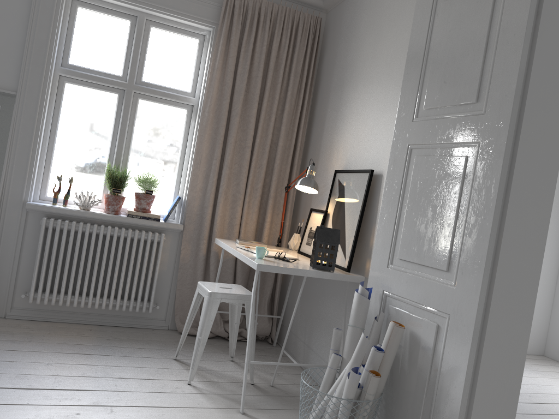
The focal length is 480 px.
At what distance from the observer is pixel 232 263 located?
373 cm

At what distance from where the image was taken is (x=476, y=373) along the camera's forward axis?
6.23 ft

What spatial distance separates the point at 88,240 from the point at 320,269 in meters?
1.81

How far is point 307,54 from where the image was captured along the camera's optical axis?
3874 mm

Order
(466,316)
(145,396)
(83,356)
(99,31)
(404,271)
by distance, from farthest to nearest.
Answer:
(99,31), (83,356), (145,396), (404,271), (466,316)

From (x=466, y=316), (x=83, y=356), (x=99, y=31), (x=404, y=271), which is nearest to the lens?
(x=466, y=316)

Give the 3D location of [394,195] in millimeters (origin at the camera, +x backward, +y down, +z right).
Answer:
(-2376, -60, 567)

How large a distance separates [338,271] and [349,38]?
69.7 inches

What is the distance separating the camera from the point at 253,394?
9.12ft

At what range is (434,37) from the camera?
7.56 ft

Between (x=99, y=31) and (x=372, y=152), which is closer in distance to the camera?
(x=372, y=152)

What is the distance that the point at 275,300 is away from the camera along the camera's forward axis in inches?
150

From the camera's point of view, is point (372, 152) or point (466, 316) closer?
point (466, 316)

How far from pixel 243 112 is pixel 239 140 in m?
0.22

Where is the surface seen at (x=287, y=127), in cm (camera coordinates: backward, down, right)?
(-385, -64, 7)

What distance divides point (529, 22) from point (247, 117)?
7.32 ft

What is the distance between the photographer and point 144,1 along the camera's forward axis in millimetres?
3531

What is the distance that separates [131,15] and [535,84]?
2887 millimetres

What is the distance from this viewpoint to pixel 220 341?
12.0 ft

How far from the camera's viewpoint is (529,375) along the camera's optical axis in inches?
164

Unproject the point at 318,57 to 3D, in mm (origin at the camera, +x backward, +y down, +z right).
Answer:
(-4025, -1250, 325)

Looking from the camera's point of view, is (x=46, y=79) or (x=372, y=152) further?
(x=46, y=79)

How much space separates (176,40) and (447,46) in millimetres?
2275
